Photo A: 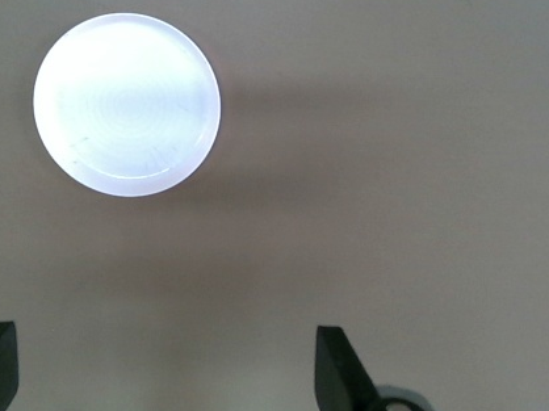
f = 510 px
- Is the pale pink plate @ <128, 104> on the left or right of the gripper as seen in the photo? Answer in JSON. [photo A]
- {"value": "left"}
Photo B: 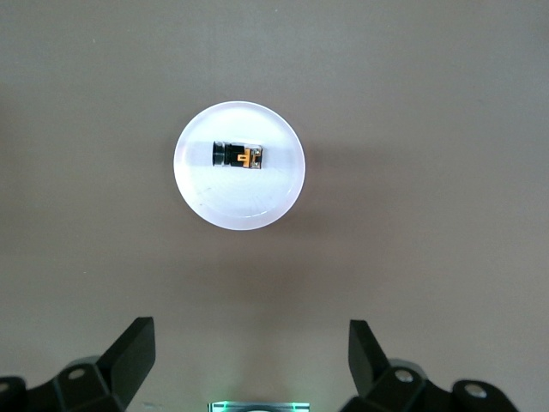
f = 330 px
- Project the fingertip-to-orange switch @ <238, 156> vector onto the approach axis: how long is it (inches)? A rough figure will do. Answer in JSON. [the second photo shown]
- {"value_in": 12}
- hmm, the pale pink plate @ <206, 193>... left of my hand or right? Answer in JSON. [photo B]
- {"value": "left"}
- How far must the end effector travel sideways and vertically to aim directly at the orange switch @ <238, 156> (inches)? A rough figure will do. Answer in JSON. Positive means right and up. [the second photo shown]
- {"right_in": -1, "up_in": 4}
